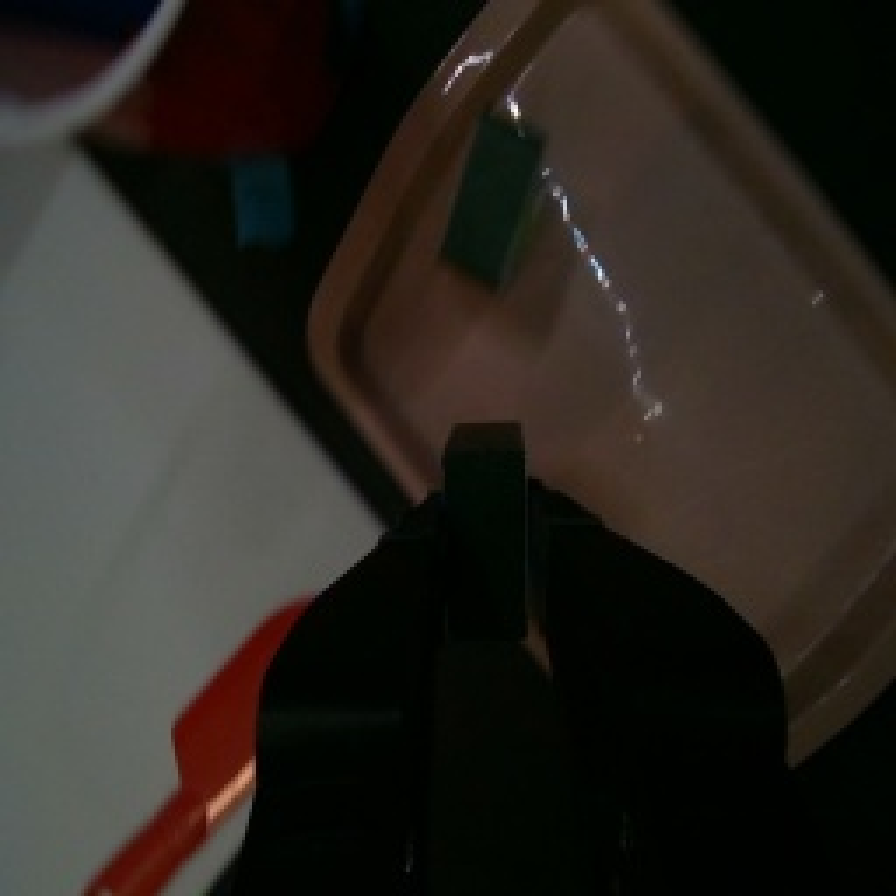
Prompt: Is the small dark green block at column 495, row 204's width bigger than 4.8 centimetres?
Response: No.

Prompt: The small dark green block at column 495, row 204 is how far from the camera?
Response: About 19.6 centimetres.

